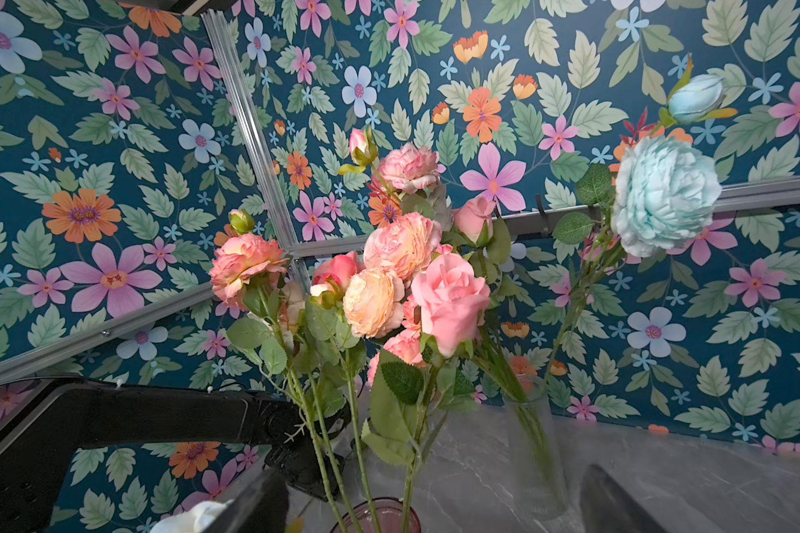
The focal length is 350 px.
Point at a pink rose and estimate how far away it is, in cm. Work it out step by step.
Position in the image: (449, 291)
Edges: (425, 271), (477, 333)
Size in the image = sqrt((477 - 425)**2 + (333 - 271)**2) = 81 px
Real size ~ 5.4 cm
Distance = focal length * real size / size in the image = 350 * 5.4 / 81 = 23.3 cm
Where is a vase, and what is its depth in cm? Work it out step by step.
Position in the image: (533, 448)
Edges: (508, 452), (556, 442)
Size in the image = sqrt((556 - 508)**2 + (452 - 442)**2) = 49 px
Real size ~ 7.3 cm
Distance = focal length * real size / size in the image = 350 * 7.3 / 49 = 52.1 cm
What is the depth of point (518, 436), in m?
0.53
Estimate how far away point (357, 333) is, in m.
0.36
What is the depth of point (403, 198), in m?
0.37
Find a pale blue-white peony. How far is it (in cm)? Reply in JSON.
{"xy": [666, 180], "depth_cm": 23.1}
